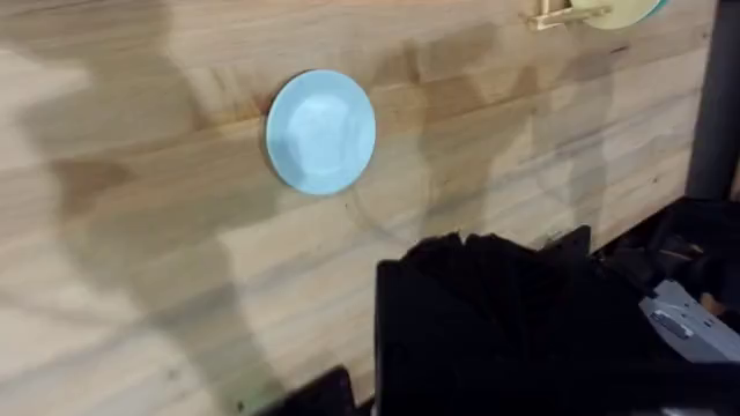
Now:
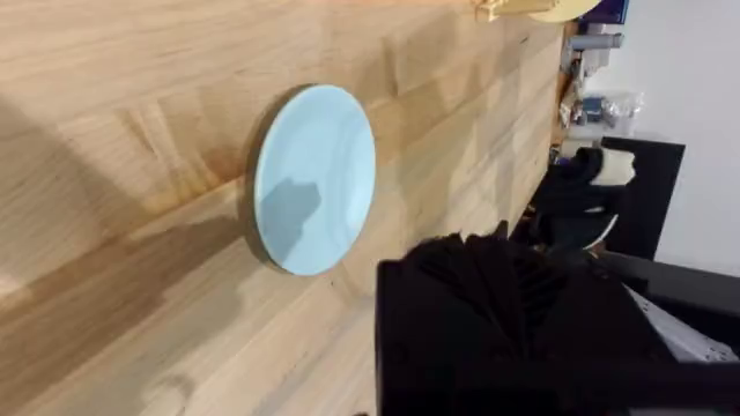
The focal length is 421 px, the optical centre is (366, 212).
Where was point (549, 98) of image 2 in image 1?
[683, 114]
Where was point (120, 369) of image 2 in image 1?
[198, 196]
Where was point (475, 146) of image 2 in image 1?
[531, 140]
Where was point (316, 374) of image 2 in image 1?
[328, 266]
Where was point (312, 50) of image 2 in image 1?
[336, 45]
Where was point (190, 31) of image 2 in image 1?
[252, 32]
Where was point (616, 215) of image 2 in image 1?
out of view
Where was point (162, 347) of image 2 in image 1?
[221, 194]
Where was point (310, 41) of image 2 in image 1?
[334, 40]
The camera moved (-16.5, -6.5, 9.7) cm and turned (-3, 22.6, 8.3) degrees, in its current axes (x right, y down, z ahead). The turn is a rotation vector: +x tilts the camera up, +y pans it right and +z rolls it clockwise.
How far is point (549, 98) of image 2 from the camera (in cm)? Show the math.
Match in image 1: (683, 114)
Lens distortion: small
Without the rotation = (683, 114) rotated by (3, -22.6, -8.3) degrees = (462, 82)
Disparity in x = 462 - 549 = -87 px
Pixels from centre = 462 - 366 = 96 px
Depth = (focal length · move right - pixels from centre · move ahead) / disparity = (421 · (-16.5) - 96 · 9.7) / (-87) = (-6946.5 - 931.2) / (-87) = -7877.7 / (-87) = 90.5 cm
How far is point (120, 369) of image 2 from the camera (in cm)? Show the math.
Match in image 1: (198, 196)
Lens distortion: small
Without the rotation = (198, 196) rotated by (3, -22.6, -8.3) degrees = (-48, 212)
Disparity in x = -48 - 120 = -168 px
Pixels from centre = -48 - 366 = -414 px
Depth = (focal length · move right - pixels from centre · move ahead) / disparity = (421 · (-16.5) - (-414) · 9.7) / (-168) = (-6946.5 - (-4015.8)) / (-168) = -2930.7 / (-168) = 17.4 cm
